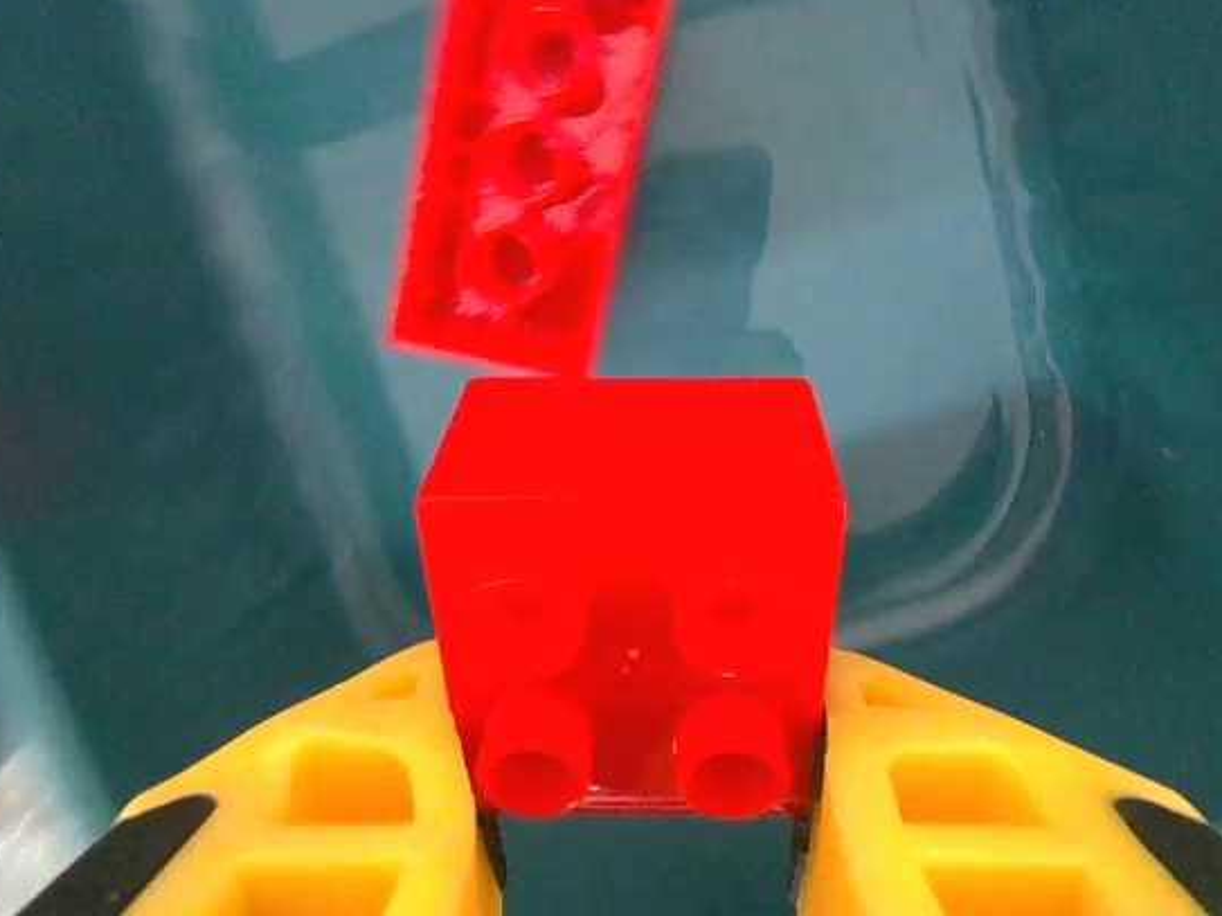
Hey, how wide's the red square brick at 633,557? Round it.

Probably around 3 centimetres.

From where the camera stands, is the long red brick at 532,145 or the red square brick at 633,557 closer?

Pretty sure it's the red square brick.

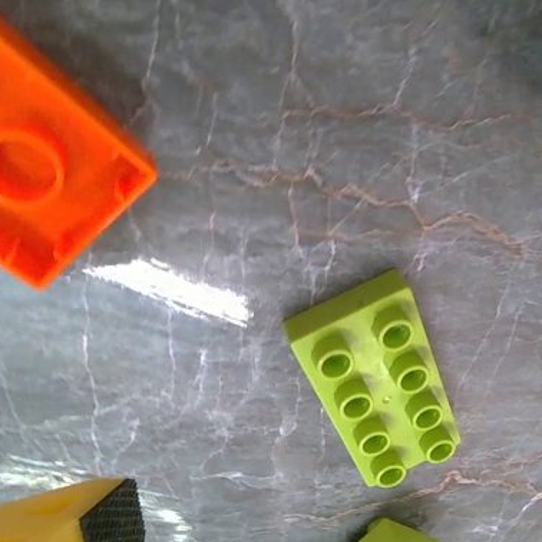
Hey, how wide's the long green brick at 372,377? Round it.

Probably around 3 centimetres.

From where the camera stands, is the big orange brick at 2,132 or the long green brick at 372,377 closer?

Pretty sure it's the big orange brick.

